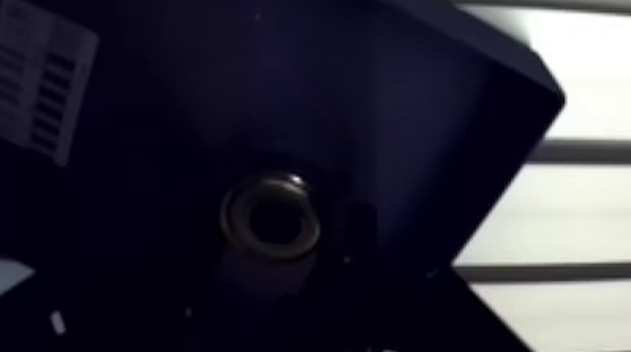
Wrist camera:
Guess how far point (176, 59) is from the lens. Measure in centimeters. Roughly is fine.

17 cm.

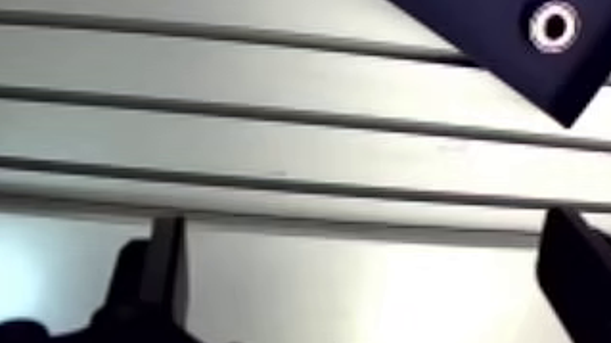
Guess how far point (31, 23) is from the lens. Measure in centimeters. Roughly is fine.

42 cm.

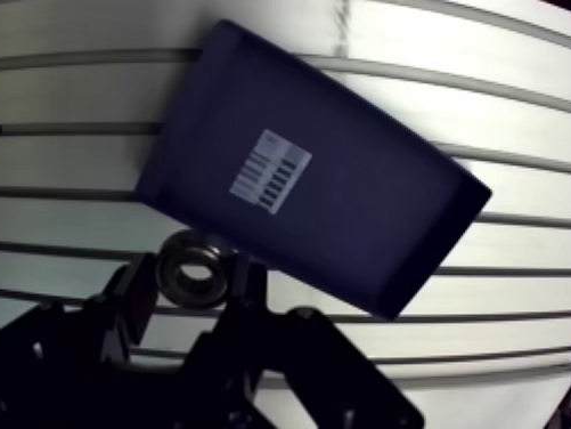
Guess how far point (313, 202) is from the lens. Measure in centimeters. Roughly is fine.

30 cm.

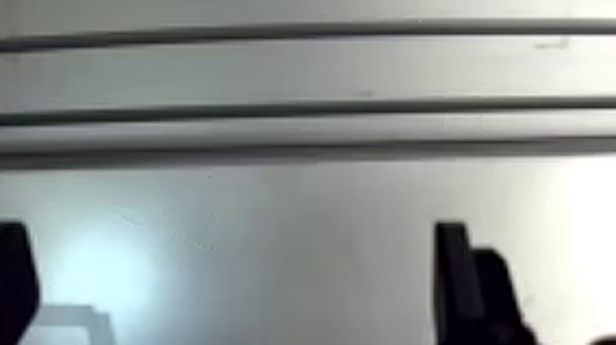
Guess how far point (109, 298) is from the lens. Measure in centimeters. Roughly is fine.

56 cm.

